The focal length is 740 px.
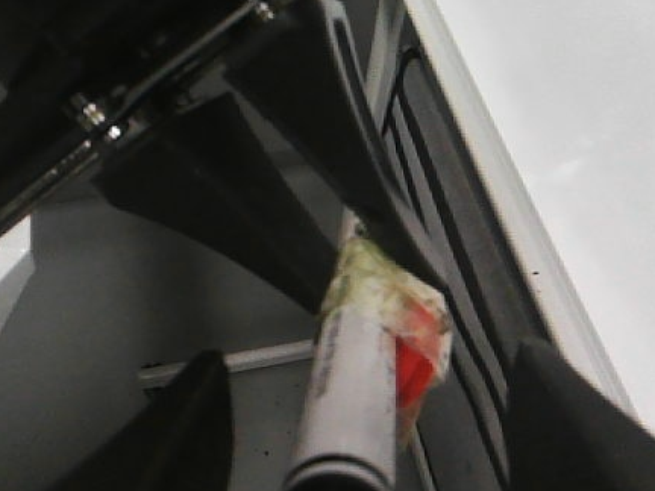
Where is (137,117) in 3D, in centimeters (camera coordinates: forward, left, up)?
(15.5, 3.9, 2.6)

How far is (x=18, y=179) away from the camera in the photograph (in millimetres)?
172

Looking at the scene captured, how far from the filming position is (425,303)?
14.7 cm

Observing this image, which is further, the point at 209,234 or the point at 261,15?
the point at 209,234

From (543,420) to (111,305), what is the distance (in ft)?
4.188

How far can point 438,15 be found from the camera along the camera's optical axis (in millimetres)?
450

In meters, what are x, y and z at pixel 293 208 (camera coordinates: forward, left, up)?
(0.175, 0.008, 0.009)

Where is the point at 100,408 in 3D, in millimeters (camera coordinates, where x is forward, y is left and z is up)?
(1239, 359, -258)

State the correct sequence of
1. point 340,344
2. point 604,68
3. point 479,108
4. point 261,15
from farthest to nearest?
point 479,108, point 604,68, point 261,15, point 340,344

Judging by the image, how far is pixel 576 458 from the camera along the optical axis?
8.6cm

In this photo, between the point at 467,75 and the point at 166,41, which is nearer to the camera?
the point at 166,41

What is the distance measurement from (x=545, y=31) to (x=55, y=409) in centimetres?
107.5

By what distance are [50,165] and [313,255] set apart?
6.0 cm

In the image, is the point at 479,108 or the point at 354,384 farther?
the point at 479,108

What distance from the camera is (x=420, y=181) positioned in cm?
59.2

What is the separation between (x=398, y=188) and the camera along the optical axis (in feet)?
0.544

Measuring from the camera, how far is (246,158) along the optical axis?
0.171m

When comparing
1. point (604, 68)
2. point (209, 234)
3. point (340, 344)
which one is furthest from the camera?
point (604, 68)

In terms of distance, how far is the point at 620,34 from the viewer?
34.8cm

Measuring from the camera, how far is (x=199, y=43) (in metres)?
0.147

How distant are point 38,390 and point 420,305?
1219 mm

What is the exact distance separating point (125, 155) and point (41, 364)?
1.200 metres

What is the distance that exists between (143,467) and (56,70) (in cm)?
9.3
